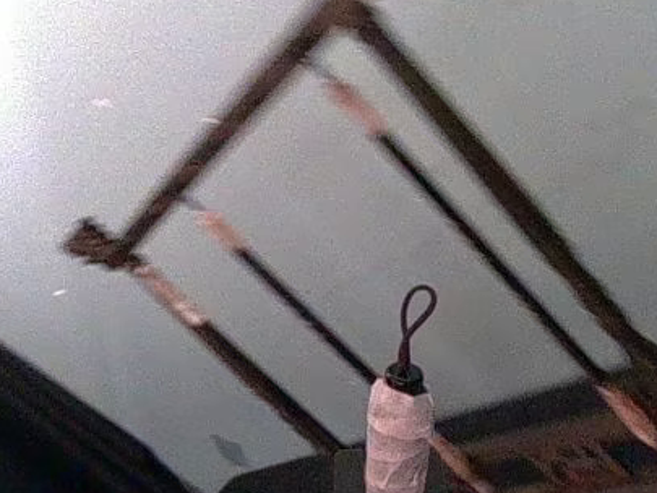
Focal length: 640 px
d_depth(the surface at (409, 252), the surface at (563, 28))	164 millimetres
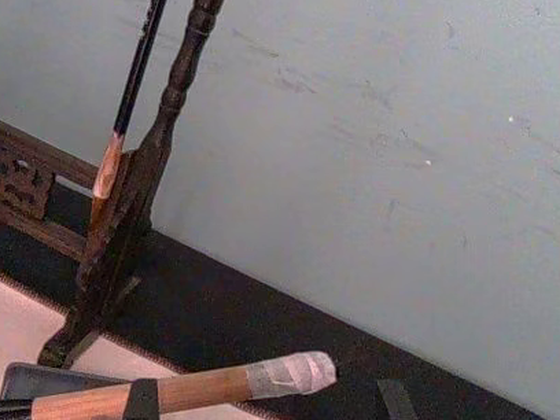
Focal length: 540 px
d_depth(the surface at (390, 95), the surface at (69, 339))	124 millimetres
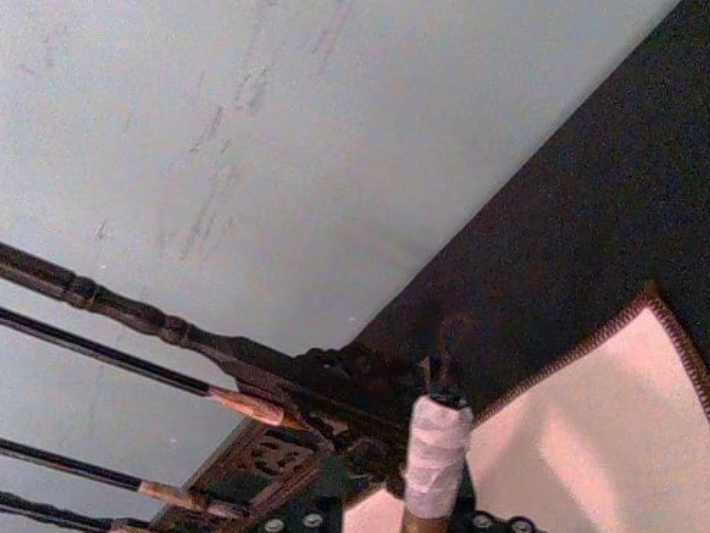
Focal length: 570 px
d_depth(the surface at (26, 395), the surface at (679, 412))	385 millimetres
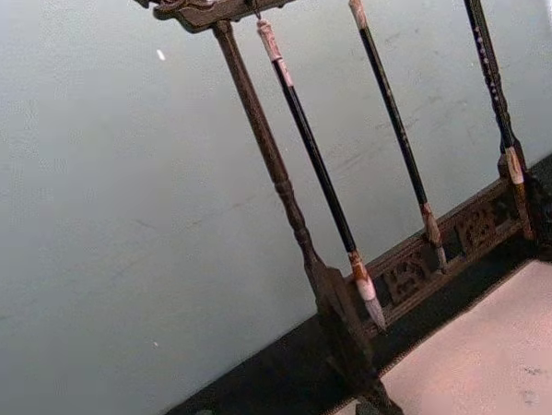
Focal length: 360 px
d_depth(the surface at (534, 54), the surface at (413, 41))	71 millimetres
